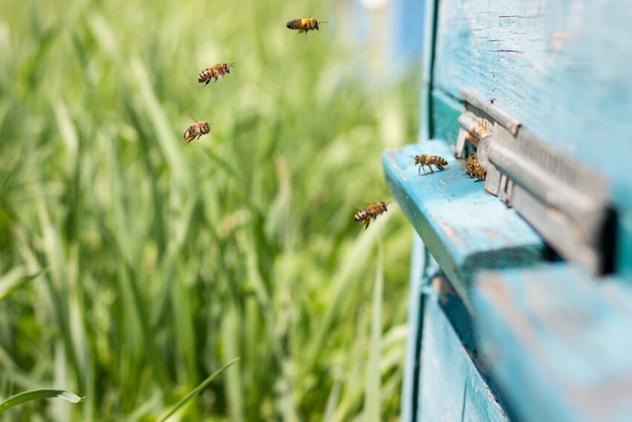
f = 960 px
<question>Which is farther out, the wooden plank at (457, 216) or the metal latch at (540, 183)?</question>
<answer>The wooden plank</answer>
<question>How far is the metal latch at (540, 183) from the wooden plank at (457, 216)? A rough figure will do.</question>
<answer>Approximately 5 cm</answer>
